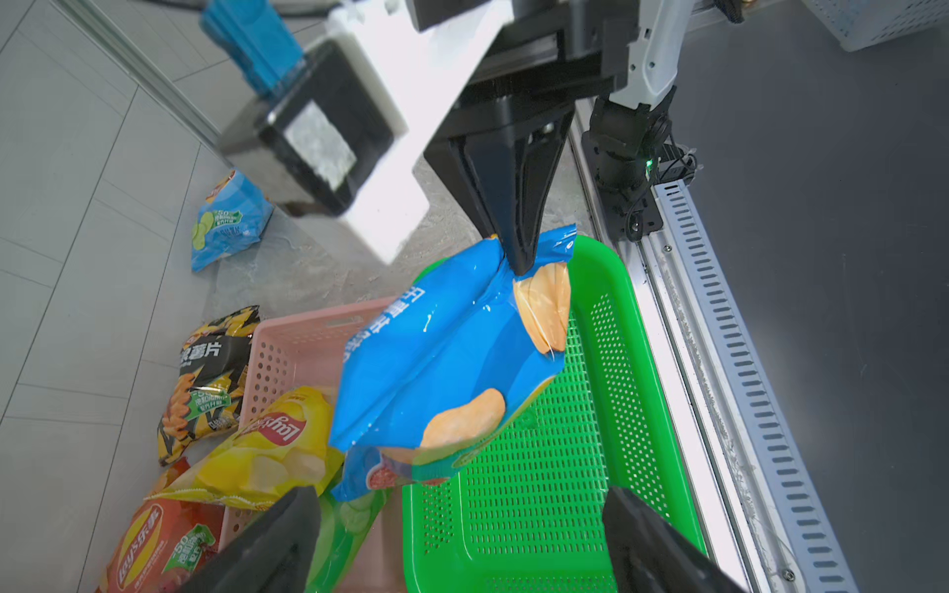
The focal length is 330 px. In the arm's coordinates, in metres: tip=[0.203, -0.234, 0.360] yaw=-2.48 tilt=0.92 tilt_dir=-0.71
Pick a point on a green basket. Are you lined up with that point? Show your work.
Green basket: at (502, 529)
Going straight down, the gripper lands at: (534, 472)
Error right in the picture: about -0.042 m
Error up in the picture: about -0.056 m
Picture right, in the arm's axes = (cos(yaw), sin(yaw)) = (cos(-2.48), sin(-2.48)) = (-0.789, -0.614)
Picture up, in the arm's axes = (-sin(yaw), cos(yaw)) = (0.614, -0.789)
Move = error right * picture right + error up * picture up = -0.042 * (-0.789, -0.614) + (-0.056) * (0.614, -0.789) = (-0.001, 0.070) m
Goal = tip + move = (0.203, -0.234) + (-0.001, 0.070) = (0.202, -0.164) m
Length of the move = sqrt((-0.001)^2 + 0.070^2) = 0.070 m
Lined up (within 0.02 m)? 0.070 >= 0.02, so no
